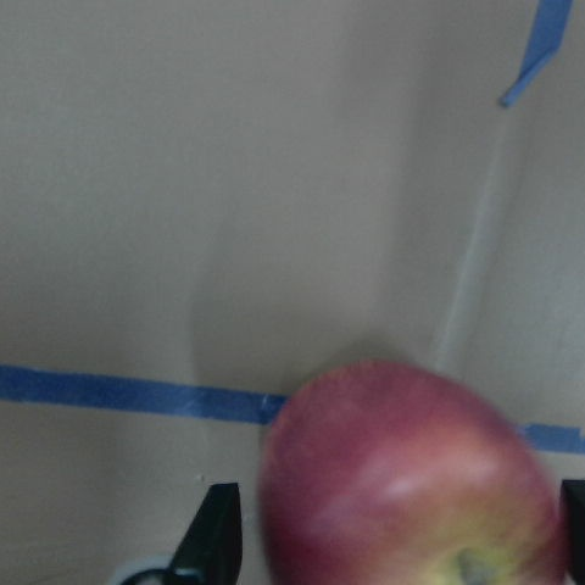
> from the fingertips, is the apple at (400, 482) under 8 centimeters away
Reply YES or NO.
YES.
